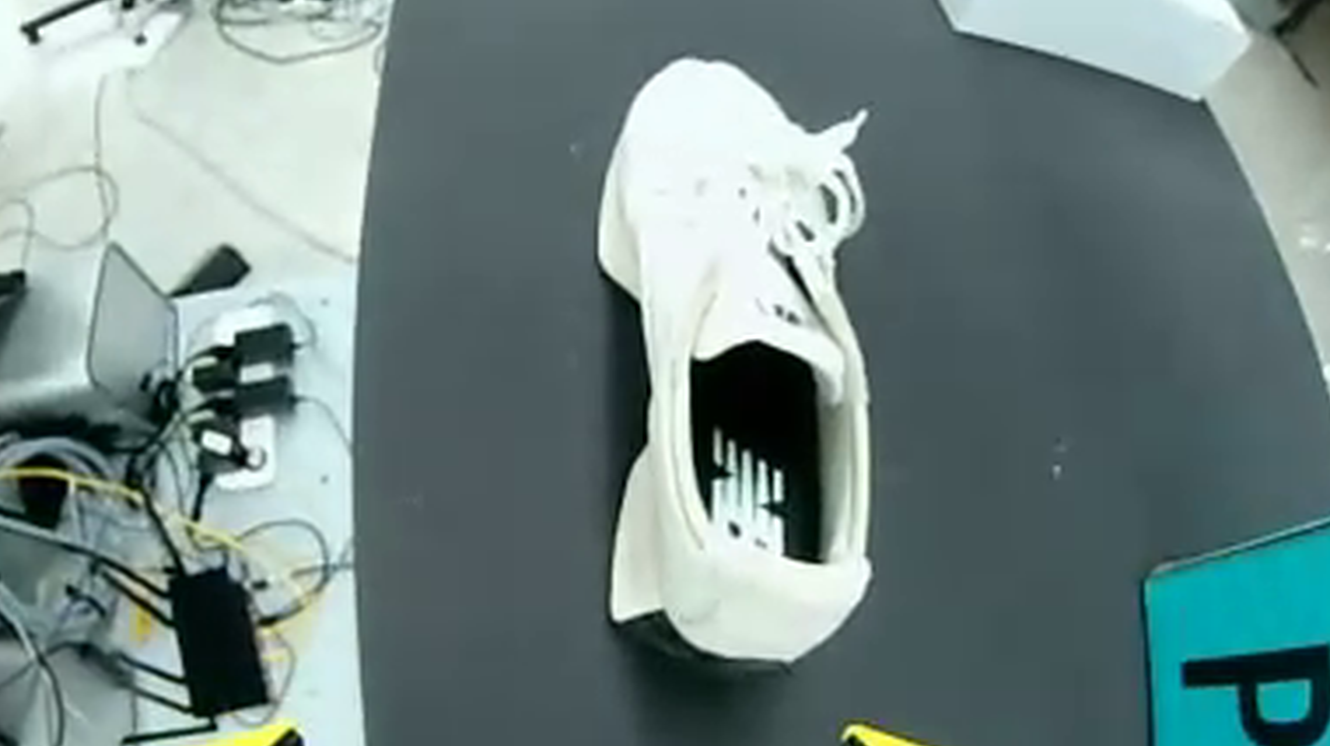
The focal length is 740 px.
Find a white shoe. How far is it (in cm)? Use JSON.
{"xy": [729, 204], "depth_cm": 25.9}
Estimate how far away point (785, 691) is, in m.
0.305
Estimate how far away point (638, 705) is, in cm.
30.3
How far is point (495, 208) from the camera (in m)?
0.362
